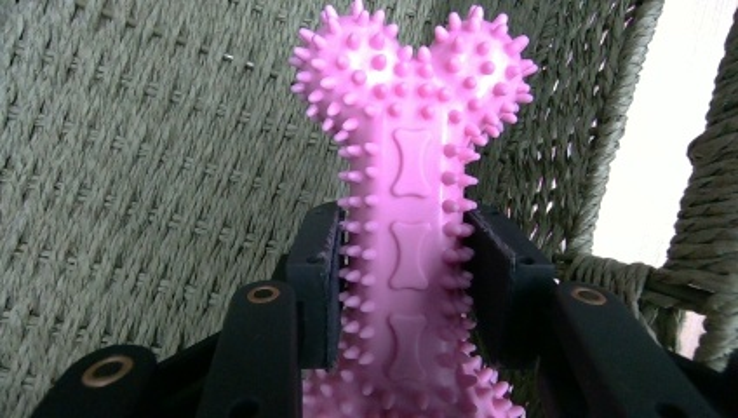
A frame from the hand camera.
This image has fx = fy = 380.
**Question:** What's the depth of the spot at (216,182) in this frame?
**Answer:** About 164 mm from the camera.

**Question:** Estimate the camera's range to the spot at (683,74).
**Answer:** Close to 200 mm.

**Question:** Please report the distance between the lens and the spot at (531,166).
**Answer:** Roughly 152 mm from the viewpoint.

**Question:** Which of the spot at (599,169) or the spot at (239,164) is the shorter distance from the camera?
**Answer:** That would be the spot at (599,169).

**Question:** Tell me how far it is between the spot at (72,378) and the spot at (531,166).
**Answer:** That's roughly 152 mm.

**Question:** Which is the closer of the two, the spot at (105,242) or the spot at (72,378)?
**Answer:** It's the spot at (72,378).

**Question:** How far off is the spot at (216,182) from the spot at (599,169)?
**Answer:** They're about 145 mm apart.

